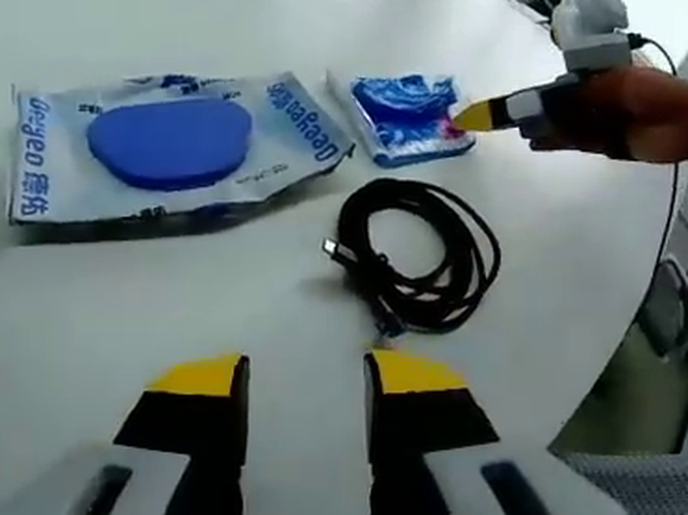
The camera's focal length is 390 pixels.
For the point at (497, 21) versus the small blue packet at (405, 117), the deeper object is the point at (497, 21).
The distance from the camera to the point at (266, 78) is 27.4 centimeters.
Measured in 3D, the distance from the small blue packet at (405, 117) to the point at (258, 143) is 13.8 centimeters.
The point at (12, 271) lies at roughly 14.6 centimeters from the camera.
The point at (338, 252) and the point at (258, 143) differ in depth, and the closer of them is the point at (338, 252).
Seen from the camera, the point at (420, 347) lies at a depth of 22.0 centimeters.
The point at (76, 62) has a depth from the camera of 23.0 centimeters.
